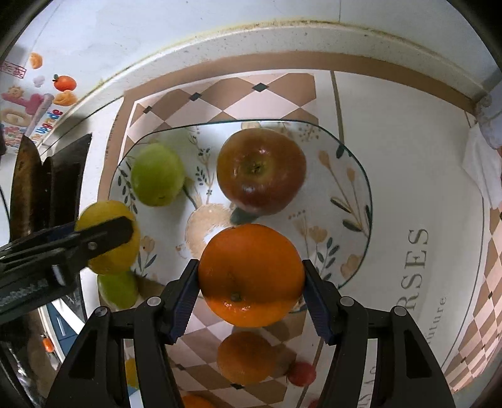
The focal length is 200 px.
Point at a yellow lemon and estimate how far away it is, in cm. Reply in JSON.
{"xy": [115, 261], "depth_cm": 11.4}
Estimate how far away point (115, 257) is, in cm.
11.3
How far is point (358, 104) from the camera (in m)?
0.156
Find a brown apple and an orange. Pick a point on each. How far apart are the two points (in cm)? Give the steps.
Brown apple: at (260, 167), depth ≈ 11.4 cm
Orange: at (251, 275), depth ≈ 8.7 cm
Offset in the image plane ≈ 5.6 cm
Depth offset = 11.4 − 8.7 = 2.7 cm
Distance = √(offset in the image plane² + depth offset²) = √(5.6² + 2.7²) = 6.2 cm
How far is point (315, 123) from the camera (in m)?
0.168
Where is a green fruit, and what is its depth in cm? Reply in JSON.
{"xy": [157, 174], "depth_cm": 14.8}
